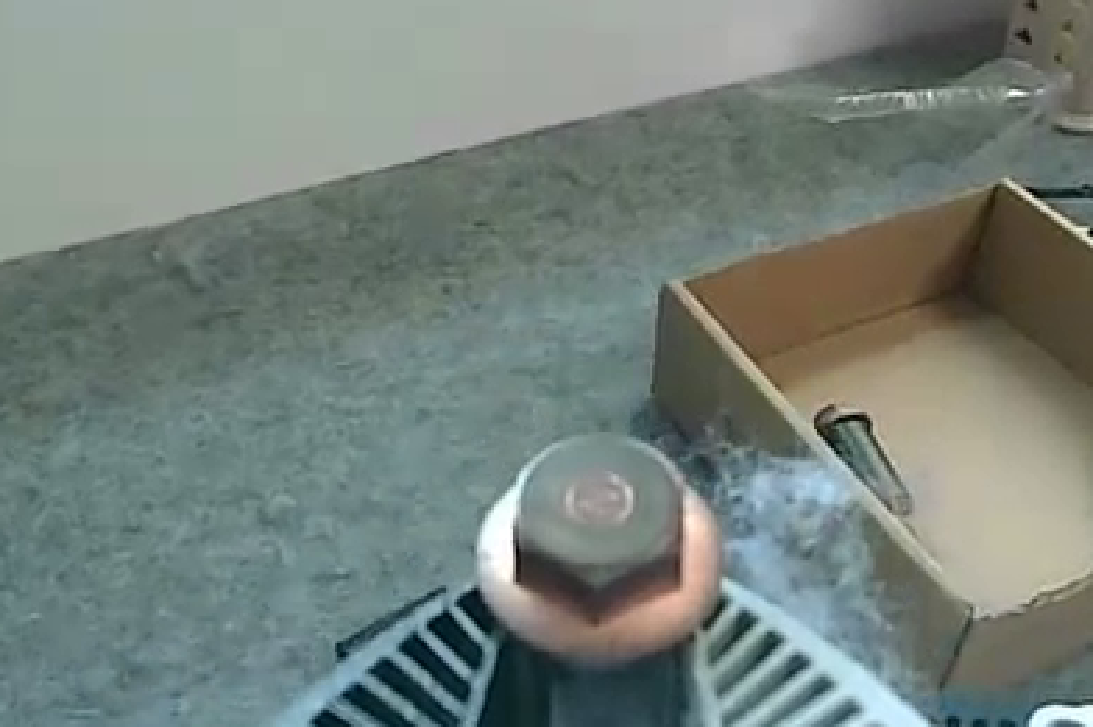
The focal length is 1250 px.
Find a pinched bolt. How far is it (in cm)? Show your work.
Position in the image: (598, 508)
Endpoints: (598, 435), (598, 616)
Size in the image = 616 - 435 = 181 px
Actual size ~ 1.7 cm
Depth = focal length * actual size / size in the image = 1250 * 1.7 / 181 = 11.7 cm
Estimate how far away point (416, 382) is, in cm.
44.2
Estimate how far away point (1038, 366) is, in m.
0.466
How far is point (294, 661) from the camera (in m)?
0.351
